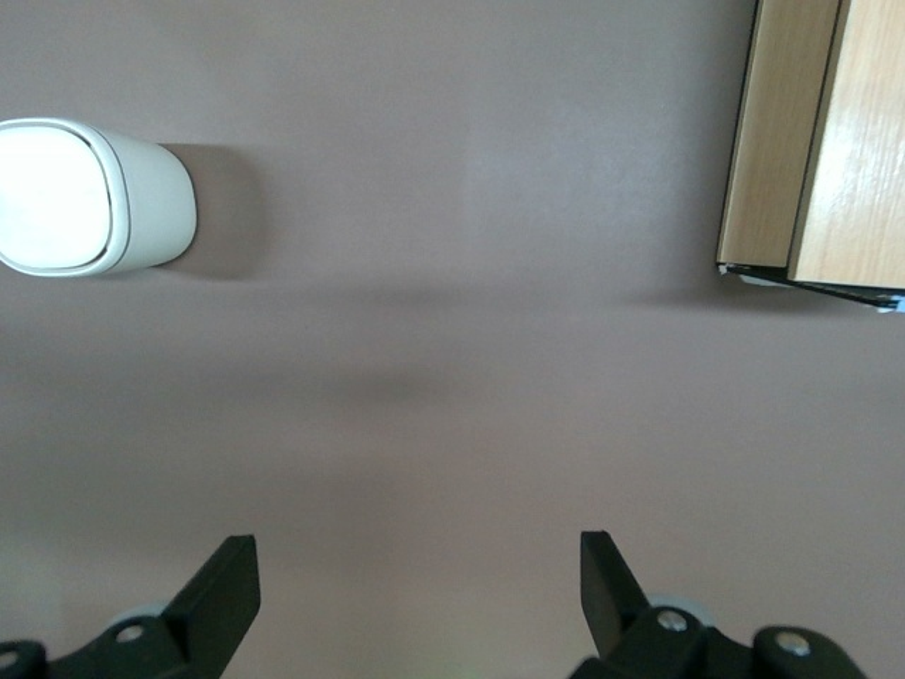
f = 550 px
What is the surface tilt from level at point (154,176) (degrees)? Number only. 86
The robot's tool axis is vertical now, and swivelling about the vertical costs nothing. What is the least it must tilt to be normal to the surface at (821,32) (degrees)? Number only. 85
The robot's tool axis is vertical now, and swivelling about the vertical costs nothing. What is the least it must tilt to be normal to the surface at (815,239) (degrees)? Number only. 1
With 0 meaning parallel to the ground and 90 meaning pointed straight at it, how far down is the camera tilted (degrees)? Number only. 77
